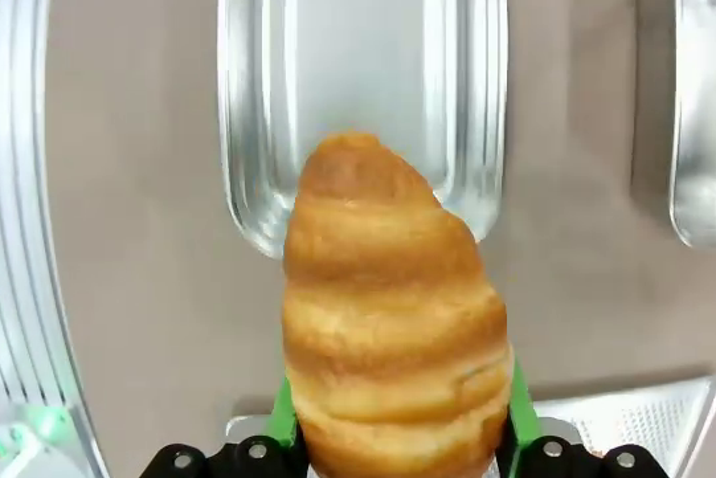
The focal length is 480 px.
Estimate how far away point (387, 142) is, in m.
0.26
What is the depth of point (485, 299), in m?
0.11
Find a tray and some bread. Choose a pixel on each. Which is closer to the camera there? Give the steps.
Tray: pixel (367, 27), depth: about 24.1 cm
Bread: pixel (399, 352), depth: about 9.8 cm
Depths: 9.8 < 24.1
Closer to the camera: bread
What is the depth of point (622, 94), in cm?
27.3
